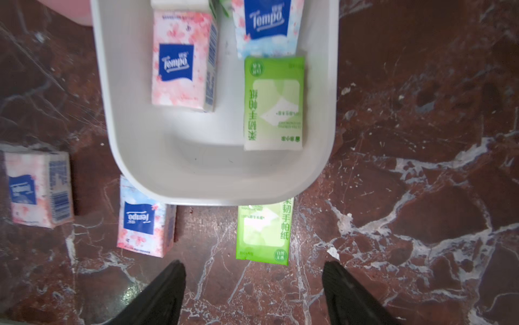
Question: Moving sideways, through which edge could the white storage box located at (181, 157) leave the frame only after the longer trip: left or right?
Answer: right

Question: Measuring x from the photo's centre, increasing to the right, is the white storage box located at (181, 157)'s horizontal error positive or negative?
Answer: negative

